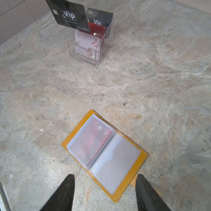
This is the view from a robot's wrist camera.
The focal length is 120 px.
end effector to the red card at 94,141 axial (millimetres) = 143
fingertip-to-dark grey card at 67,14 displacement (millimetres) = left 70, up 150, forward 249
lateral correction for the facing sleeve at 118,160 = right
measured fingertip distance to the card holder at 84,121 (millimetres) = 197
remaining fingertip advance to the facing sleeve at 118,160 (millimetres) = 112
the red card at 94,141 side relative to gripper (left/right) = left
